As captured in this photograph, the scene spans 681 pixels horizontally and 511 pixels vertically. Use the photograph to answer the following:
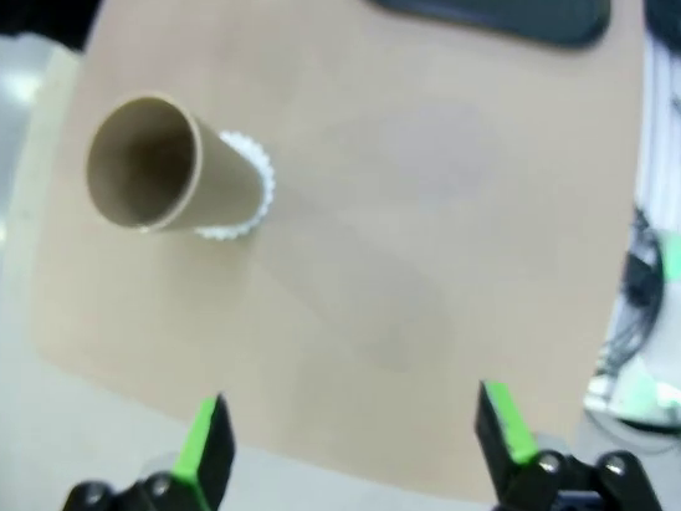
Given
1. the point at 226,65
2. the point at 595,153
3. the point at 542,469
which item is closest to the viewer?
the point at 542,469

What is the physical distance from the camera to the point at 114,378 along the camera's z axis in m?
0.429

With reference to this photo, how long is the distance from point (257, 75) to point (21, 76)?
1634mm

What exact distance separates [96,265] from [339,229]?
25.9 cm

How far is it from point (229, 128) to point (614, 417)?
0.568 metres

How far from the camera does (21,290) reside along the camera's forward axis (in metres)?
1.412

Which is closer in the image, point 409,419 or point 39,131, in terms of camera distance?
point 409,419

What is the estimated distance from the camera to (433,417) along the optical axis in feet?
1.274

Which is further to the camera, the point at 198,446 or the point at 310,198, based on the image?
the point at 310,198

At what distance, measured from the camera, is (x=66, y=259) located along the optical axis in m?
0.435

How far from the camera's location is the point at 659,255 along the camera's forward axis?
466 mm

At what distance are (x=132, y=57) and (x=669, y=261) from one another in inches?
26.67

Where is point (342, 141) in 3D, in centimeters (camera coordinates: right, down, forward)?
(0.2, -10.1, 39.4)

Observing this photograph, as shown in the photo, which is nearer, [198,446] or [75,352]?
[198,446]

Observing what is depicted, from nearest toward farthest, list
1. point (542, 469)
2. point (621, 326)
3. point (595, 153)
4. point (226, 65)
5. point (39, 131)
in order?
point (542, 469) → point (595, 153) → point (226, 65) → point (621, 326) → point (39, 131)

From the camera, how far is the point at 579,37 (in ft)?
1.167

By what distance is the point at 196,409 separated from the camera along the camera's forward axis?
0.416 meters

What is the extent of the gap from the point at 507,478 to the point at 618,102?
39.2cm

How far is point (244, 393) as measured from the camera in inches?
16.13

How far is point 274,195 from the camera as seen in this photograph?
403 millimetres

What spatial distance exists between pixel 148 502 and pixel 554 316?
1.222 ft

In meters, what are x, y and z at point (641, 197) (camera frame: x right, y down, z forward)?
(0.388, -0.073, 0.491)

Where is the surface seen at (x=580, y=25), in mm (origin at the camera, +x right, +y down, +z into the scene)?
(236, -220, 357)
